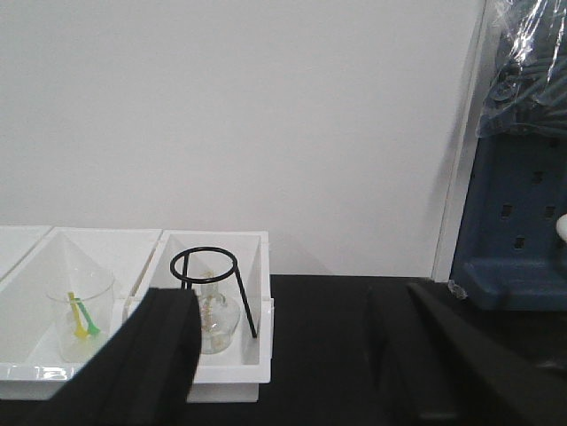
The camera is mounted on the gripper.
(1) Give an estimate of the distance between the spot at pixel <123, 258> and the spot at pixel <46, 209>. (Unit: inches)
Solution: ~6.3 inches
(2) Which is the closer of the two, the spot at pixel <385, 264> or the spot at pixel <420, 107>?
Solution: The spot at pixel <420, 107>
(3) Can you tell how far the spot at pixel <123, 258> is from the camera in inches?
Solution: ~25.9 inches
